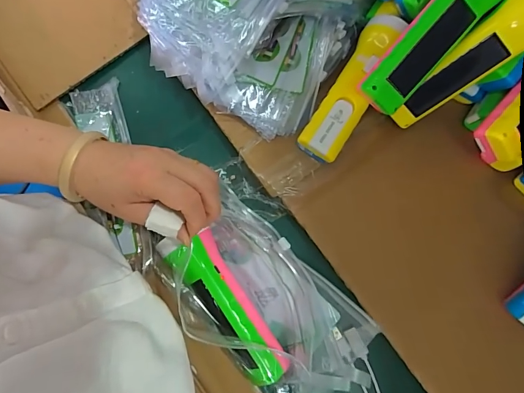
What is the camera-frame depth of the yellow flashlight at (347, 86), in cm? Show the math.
Edges: (397, 15), (312, 156)
Physical span across the line of sight ≈ 17.1 cm
Span in pixels = sqrt((397 - 312)^2 + (156 - 15)^2) = 165 px
Focal length ≈ 360 px
Depth = focal length * physical span / span in pixels = 360 * 17.1 / 165 = 37.3 cm
